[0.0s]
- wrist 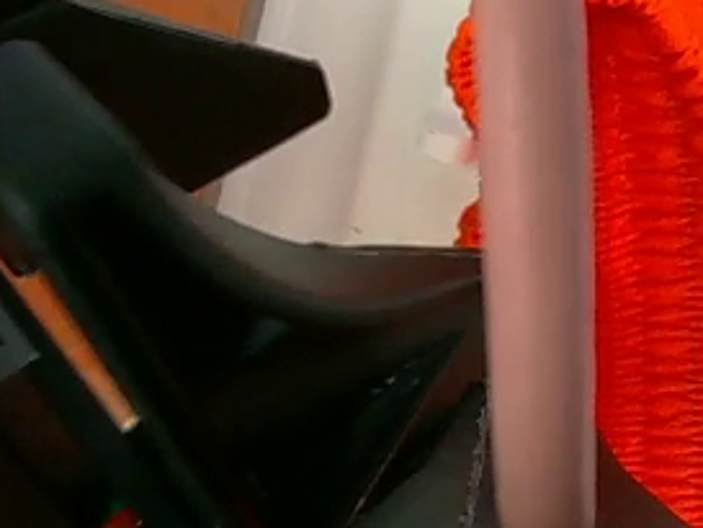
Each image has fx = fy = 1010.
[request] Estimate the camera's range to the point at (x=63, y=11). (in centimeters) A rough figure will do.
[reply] 19
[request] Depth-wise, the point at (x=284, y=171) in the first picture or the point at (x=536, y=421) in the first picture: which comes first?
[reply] point at (x=536, y=421) in the first picture
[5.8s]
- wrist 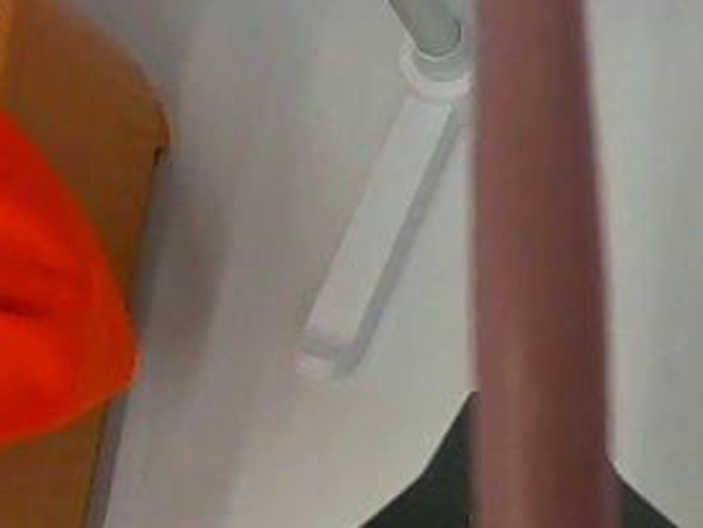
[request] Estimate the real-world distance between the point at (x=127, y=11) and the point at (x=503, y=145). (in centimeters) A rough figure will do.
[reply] 63
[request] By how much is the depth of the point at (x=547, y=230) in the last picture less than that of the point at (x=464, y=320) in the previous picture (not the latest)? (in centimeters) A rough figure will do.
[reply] 9
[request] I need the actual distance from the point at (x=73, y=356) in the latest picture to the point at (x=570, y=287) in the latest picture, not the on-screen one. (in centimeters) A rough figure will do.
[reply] 42
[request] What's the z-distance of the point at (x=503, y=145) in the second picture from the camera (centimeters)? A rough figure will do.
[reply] 7
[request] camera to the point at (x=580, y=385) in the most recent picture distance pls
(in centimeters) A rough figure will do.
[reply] 6
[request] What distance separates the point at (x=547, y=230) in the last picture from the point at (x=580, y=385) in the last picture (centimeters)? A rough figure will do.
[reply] 1
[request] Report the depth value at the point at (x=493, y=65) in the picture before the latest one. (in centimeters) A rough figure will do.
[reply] 7
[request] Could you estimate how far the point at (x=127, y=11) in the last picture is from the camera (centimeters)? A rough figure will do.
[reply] 66
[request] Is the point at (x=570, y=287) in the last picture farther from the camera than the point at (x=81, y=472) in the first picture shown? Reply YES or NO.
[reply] NO
